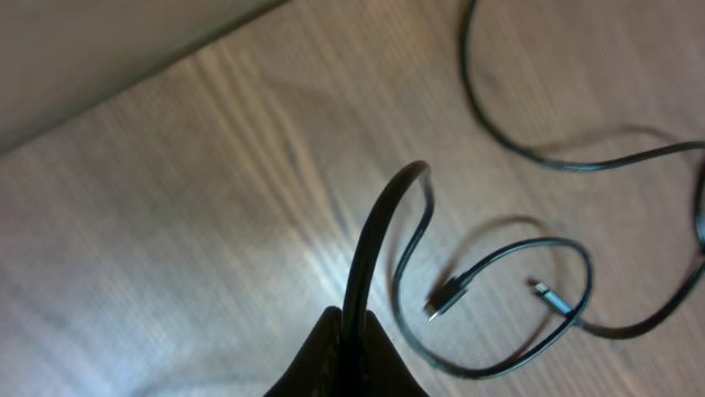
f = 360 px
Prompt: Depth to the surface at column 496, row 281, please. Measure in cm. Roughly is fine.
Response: 23

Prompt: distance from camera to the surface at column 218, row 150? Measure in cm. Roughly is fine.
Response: 20

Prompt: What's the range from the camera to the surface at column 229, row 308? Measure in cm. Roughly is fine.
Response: 21

